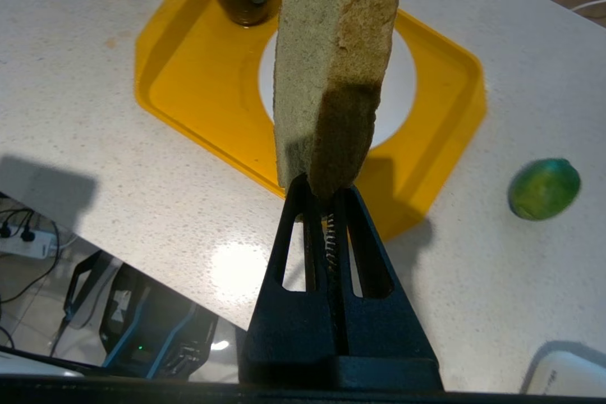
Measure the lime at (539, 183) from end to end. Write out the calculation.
Real size ≈ 6.8 cm
Opposite edges: (526, 166), (561, 213)
Size in pixels = √((561 - 526)² + (213 - 166)²) = 59 px
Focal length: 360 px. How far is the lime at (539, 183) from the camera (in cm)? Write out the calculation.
Depth = focal length · real size / size in pixels = 360 · 6.8 / 59 = 41.5 cm
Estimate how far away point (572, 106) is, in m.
0.481
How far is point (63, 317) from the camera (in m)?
1.238
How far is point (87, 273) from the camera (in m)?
1.205
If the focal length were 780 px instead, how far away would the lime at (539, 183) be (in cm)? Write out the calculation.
Depth = focal length · real size / size in pixels = 780 · 6.8 / 59 = 89.9 cm
